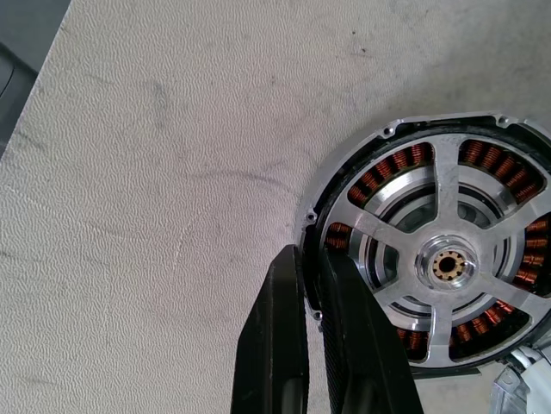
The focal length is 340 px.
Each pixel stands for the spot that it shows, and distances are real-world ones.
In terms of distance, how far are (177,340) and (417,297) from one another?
0.08 meters

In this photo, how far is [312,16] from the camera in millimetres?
110

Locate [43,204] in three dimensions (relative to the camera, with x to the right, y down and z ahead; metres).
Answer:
(-0.068, 0.000, 0.100)

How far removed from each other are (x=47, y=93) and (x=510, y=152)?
128 mm

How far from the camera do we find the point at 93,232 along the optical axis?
0.11m

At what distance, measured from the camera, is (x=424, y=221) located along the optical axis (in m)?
0.09

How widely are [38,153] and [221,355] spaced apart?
9.2 cm

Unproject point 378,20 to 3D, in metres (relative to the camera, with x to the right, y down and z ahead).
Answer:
(0.037, -0.063, 0.116)

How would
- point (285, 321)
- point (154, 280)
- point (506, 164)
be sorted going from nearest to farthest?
point (285, 321)
point (506, 164)
point (154, 280)

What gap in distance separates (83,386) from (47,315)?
3.0cm

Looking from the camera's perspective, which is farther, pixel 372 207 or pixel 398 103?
pixel 398 103

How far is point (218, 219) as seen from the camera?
0.12 meters

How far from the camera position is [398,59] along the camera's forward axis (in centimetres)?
12.0

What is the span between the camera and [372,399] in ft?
0.19

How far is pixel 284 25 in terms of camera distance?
0.354ft

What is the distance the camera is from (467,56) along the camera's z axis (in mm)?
127

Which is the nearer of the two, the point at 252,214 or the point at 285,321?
the point at 285,321

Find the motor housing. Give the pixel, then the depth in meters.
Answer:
(440, 259), 0.090 meters
